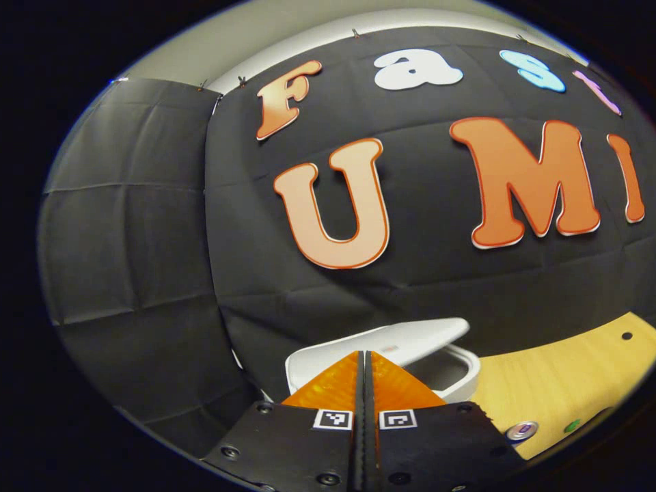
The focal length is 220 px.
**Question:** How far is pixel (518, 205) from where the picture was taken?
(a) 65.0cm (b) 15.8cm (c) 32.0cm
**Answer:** c

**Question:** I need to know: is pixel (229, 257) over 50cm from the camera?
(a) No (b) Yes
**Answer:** b

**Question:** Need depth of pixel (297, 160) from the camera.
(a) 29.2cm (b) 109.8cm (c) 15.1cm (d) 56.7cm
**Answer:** d

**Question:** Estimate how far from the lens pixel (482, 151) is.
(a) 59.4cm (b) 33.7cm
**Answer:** b

